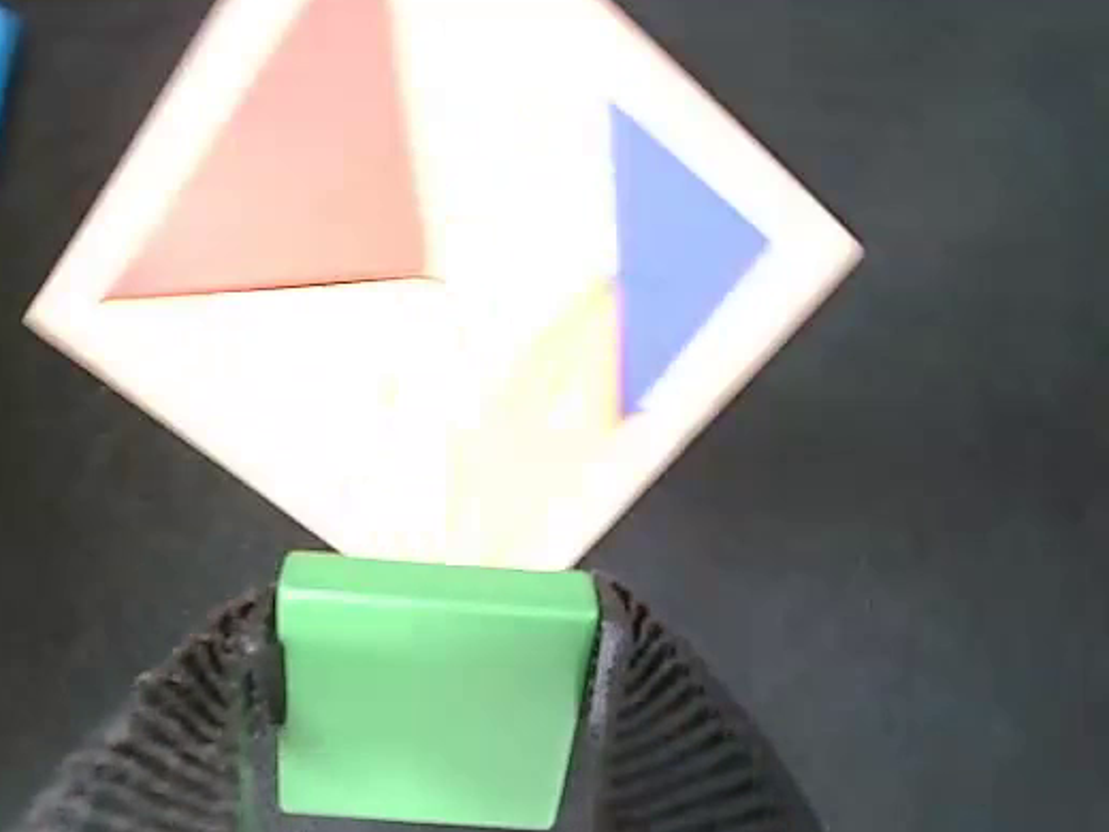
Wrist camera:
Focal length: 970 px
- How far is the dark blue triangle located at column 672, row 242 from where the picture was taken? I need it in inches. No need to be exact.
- Roughly 8 in.
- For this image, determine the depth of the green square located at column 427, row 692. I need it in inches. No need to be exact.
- That's 5 in.
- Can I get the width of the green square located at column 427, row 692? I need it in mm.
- Just about 38 mm.
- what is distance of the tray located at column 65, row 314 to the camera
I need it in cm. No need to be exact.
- Approximately 21 cm.
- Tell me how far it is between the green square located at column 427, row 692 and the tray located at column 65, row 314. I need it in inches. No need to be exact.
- Just about 5 in.
